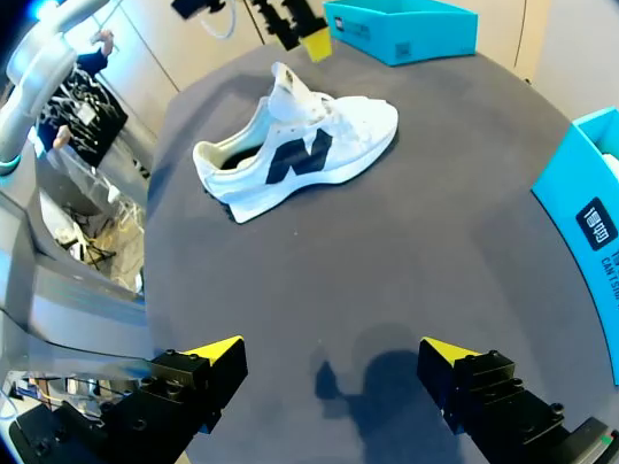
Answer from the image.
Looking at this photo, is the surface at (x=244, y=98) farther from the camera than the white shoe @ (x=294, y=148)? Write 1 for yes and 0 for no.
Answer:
1
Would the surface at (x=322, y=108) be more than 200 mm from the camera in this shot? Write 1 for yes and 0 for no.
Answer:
1
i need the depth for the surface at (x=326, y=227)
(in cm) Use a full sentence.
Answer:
The surface at (x=326, y=227) has a depth from the camera of 30.6 cm.
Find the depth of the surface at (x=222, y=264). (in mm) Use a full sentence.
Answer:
From the viewpoint of this photo, the surface at (x=222, y=264) is 329 mm away.
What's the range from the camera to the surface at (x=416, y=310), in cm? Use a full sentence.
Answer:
In camera coordinates, the surface at (x=416, y=310) has a depth of 23.1 cm.
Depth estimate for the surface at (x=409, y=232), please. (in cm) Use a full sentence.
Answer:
Along the camera's viewing axis, the surface at (x=409, y=232) is 27.1 cm out.
